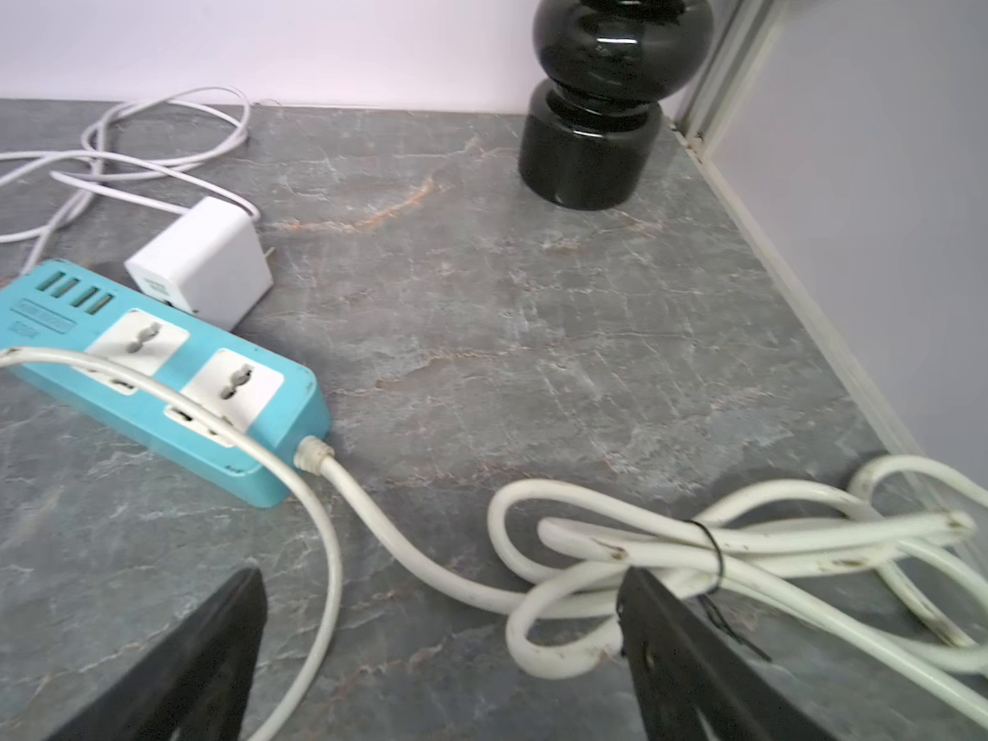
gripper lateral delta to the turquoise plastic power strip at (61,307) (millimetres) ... left 172
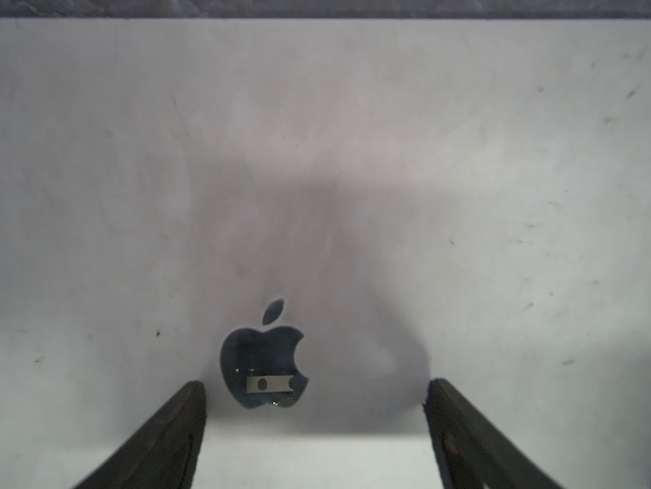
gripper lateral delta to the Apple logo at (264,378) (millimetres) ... left 16
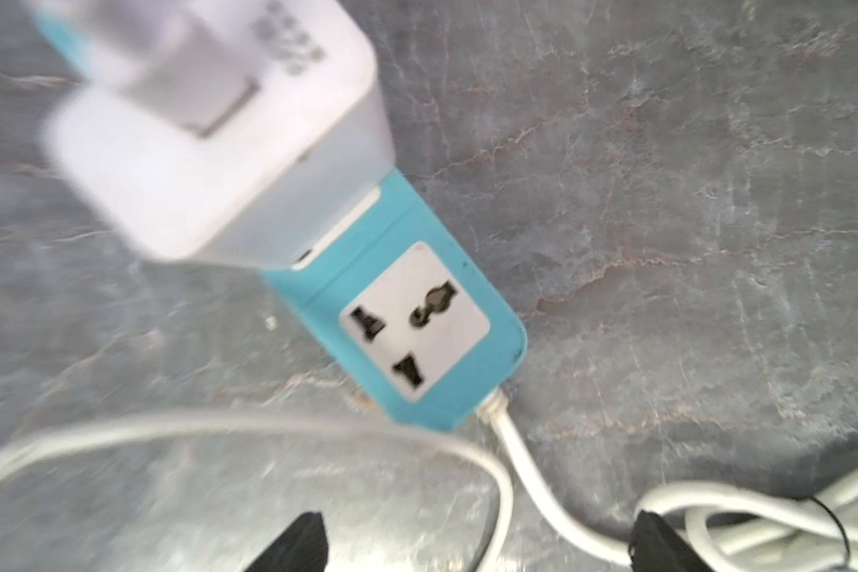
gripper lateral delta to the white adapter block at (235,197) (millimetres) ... left 42
